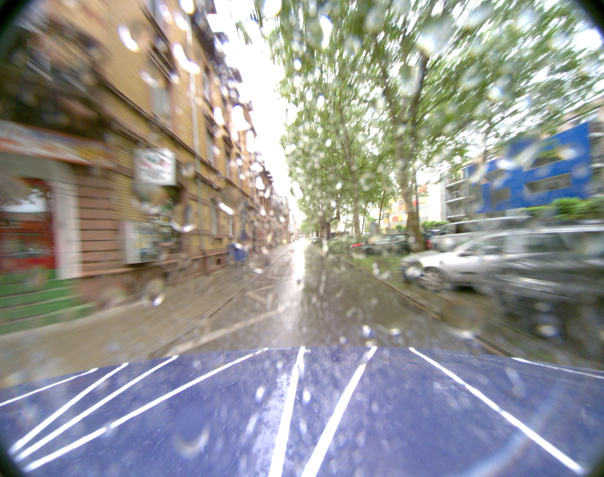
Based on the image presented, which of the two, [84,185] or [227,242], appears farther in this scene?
[227,242]

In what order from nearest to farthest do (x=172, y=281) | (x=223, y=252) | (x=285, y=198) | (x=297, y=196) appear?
1. (x=172, y=281)
2. (x=223, y=252)
3. (x=297, y=196)
4. (x=285, y=198)

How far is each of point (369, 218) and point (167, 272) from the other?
77.1 metres

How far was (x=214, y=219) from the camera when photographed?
11.1 meters

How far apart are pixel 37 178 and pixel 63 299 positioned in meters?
2.76

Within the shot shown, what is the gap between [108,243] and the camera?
4.73 m

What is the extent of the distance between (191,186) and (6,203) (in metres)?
4.64

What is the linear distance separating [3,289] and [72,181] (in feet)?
7.91

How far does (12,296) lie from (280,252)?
19319 millimetres

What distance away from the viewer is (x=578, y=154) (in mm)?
19604

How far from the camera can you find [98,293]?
4559 mm

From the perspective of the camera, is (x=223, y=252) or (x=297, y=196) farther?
(x=297, y=196)

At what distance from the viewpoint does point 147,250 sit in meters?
5.47

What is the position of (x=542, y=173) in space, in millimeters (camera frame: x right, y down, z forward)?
(27130, -7600, 24078)

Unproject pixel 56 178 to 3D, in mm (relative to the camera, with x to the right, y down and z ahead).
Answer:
(-5046, -1271, 4345)

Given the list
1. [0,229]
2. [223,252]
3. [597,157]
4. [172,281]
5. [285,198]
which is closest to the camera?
[0,229]

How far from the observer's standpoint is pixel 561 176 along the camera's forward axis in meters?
22.3

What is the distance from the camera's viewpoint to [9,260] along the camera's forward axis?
14.4ft

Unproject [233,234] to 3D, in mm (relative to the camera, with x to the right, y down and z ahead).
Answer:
(-4475, -419, 13668)

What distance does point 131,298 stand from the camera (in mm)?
5201

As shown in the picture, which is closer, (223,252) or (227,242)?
(223,252)

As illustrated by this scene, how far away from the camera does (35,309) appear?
3913 mm

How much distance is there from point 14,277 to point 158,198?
11.5 ft
